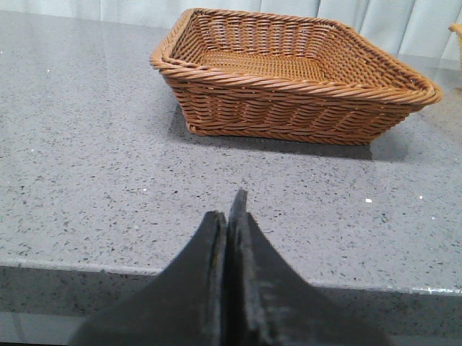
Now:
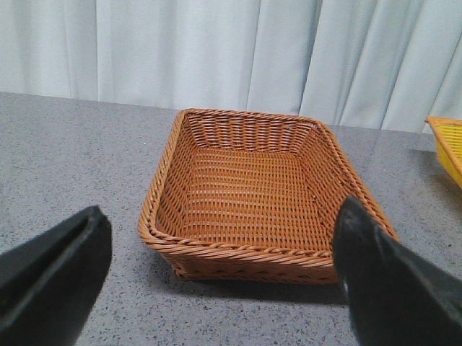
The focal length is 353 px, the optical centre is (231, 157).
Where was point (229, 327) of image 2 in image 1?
[251, 168]
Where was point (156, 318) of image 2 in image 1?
[172, 158]
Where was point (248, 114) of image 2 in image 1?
[262, 15]
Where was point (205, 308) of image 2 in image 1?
[224, 154]
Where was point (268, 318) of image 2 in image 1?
[293, 165]
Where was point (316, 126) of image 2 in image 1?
[335, 26]
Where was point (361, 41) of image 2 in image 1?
out of view
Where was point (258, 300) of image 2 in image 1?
[280, 153]
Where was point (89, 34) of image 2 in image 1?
out of view
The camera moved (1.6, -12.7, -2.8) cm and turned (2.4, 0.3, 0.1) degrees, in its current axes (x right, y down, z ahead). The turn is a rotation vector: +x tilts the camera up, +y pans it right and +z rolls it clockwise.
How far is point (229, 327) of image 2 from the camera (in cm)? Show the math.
Match in image 1: (251, 168)
Lens distortion: small
With the camera's turn undone = (251, 168) rotated by (-2.4, -0.3, -0.1) degrees = (249, 183)
Disparity in y = 183 - 327 = -144 px
Pixels from centre = 183 - 157 = 26 px
Depth = (focal length * move down - pixels from centre * move ahead) / disparity = (353 * (-12.7) - 26 * (-2.8)) / (-144) = (-4483.1 - (-72.8)) / (-144) = -4410.3 / (-144) = 30.6 cm
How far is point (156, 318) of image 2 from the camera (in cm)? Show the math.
Match in image 1: (172, 158)
Lens distortion: small
With the camera's turn undone = (172, 158) rotated by (-2.4, -0.3, -0.1) degrees = (170, 173)
Disparity in y = 173 - 318 = -145 px
Pixels from centre = 173 - 157 = 16 px
Depth = (focal length * move down - pixels from centre * move ahead) / disparity = (353 * (-12.7) - 16 * (-2.8)) / (-145) = (-4483.1 - (-44.8)) / (-145) = -4438.3 / (-145) = 30.6 cm
